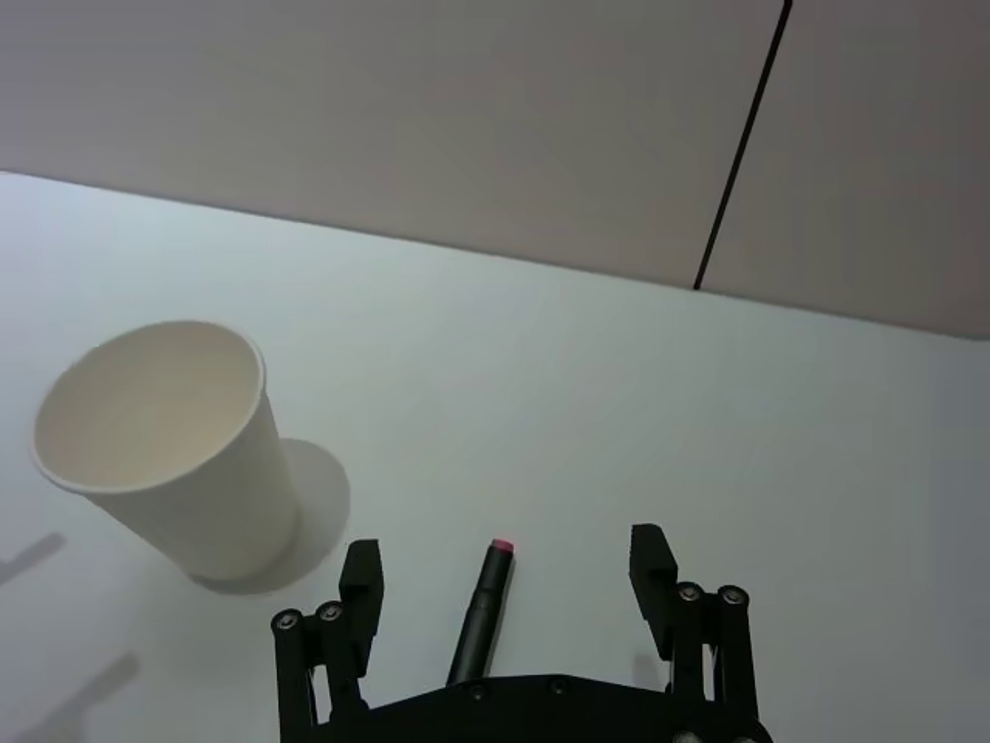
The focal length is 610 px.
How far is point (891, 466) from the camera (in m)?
0.366
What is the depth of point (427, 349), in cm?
42.0
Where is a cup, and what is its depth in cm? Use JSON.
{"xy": [157, 426], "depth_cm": 28.8}
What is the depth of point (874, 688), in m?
0.293
